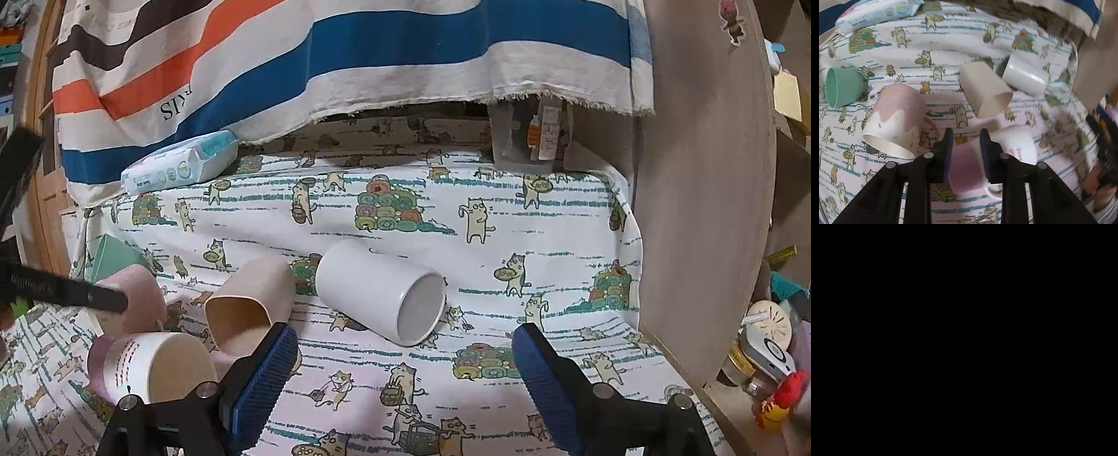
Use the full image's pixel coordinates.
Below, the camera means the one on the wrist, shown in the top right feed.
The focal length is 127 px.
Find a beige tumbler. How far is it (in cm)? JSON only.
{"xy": [984, 91], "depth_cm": 20.5}
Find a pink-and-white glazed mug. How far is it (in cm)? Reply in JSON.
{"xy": [897, 114], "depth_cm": 13.7}
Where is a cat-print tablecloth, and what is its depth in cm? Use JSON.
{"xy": [957, 29], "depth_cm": 23.5}
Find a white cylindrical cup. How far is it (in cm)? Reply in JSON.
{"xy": [1025, 79], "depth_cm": 27.1}
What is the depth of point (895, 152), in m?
0.166
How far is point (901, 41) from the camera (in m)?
0.221
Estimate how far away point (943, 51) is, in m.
0.269
